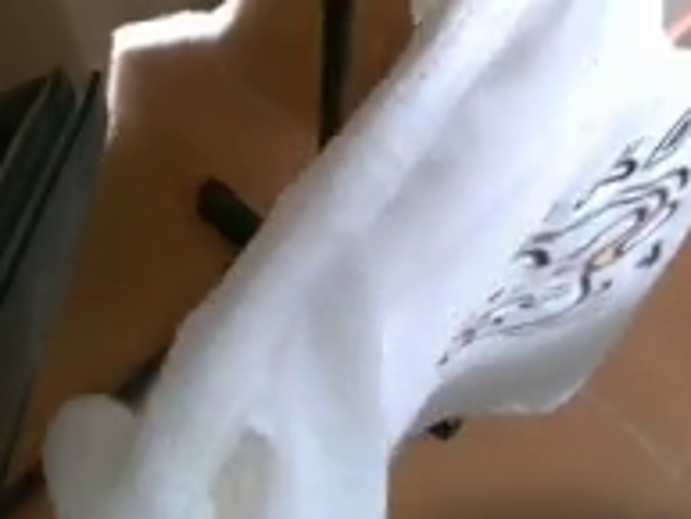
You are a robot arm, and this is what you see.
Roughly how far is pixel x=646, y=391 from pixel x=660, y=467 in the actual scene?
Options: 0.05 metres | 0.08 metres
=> 0.08 metres
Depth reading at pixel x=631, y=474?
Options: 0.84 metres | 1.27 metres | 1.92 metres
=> 1.27 metres
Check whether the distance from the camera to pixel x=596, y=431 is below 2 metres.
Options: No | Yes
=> Yes
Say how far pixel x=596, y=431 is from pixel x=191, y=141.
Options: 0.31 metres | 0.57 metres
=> 0.57 metres
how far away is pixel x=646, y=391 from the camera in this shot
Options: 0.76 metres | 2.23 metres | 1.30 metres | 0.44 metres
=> 1.30 metres
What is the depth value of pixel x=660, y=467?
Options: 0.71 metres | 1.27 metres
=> 1.27 metres
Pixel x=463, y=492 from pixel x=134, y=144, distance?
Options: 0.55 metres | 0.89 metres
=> 0.55 metres
